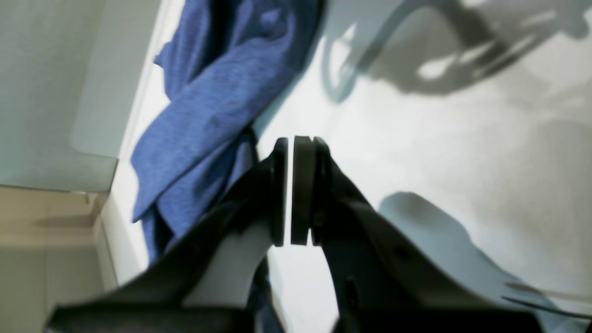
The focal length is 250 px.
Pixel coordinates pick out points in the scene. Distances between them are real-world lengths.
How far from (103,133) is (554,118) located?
71.2 centimetres

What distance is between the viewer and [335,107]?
0.180 meters

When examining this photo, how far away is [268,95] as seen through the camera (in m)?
0.217

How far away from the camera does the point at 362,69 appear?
0.549 ft

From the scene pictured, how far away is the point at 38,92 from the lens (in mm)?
468

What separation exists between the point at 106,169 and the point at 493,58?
0.740m

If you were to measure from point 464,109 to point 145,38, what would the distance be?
58.7 cm

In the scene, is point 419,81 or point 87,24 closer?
point 419,81

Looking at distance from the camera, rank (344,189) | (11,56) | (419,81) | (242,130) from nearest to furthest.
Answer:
1. (344,189)
2. (419,81)
3. (242,130)
4. (11,56)

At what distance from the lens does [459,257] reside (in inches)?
4.82

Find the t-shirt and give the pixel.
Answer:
[207,106]

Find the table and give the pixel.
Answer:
(439, 162)

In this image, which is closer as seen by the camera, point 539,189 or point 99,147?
point 539,189

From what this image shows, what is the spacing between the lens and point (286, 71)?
0.203m

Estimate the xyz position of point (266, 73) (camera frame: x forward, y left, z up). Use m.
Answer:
(0.208, 0.029, 0.079)

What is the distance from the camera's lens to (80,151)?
1.818 feet

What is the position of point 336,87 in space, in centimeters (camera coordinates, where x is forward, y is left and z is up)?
(18.1, -2.5, 5.9)

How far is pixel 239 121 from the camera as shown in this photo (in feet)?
0.765
